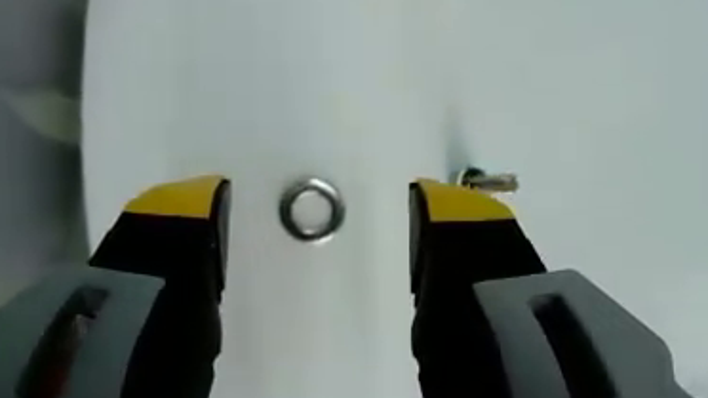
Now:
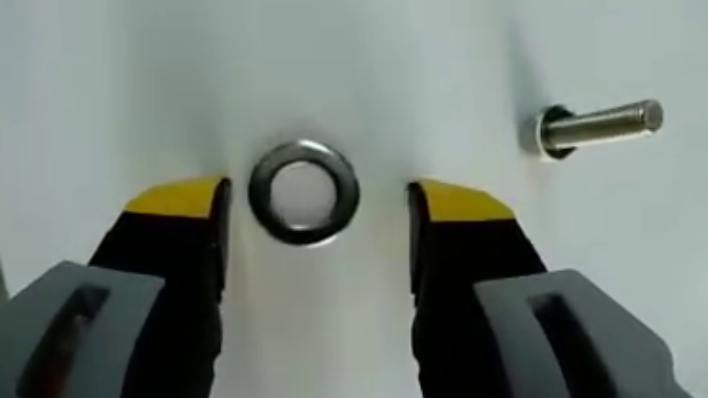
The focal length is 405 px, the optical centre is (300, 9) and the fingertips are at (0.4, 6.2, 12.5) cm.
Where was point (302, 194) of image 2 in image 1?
[309, 211]
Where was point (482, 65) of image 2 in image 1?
[427, 138]
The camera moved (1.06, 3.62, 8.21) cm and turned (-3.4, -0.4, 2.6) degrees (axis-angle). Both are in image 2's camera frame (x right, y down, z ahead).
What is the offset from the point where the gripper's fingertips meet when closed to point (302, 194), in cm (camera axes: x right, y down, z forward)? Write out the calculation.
In image 1: (309, 211)
Lens distortion: too large to triangulate
Estimated depth ≈ 11.9 cm
Right of the camera ≈ 0.1 cm
Down from the camera ≈ 5.9 cm
Offset = (right, down, depth) - fingertips = (0.1, 5.9, 11.9) - (0.4, 6.2, 12.5) = (-0.3, -0.3, -0.6) cm
Between the fingers? yes
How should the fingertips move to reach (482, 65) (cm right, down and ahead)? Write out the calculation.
In image 1: (427, 138)
Lens distortion: large, but it mostly cancels out here
With the camera's turn undone = (427, 138) rotated by (3.4, 0.4, -2.6) degrees = (433, 106)
Shift in x = 433 - 482 = -49 px
Pixels from centre = 433 - 300 = 133 px
Depth = (focal length × move right - pixels from centre × move ahead) / shift = (405 × 1.06 - 133 × 8.21) / (-49) = (429.3 - 1091.93) / (-49) = -662.63 / (-49) = 13.5 cm
Right of the camera ≈ 6.6 cm
Down from the camera ≈ 2.0 cm
Offset = (right, down, depth) - fingertips = (6.6, 2.0, 13.5) - (0.4, 6.2, 12.5) = (6.2, -4.2, 1.0) cm
Between the fingers? no
